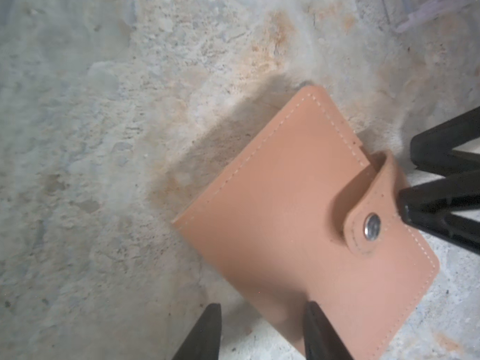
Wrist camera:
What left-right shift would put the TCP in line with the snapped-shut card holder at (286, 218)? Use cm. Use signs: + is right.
+1.0
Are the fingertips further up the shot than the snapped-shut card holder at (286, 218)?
no
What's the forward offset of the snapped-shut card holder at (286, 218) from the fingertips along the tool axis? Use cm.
1.5
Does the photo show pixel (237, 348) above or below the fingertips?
below
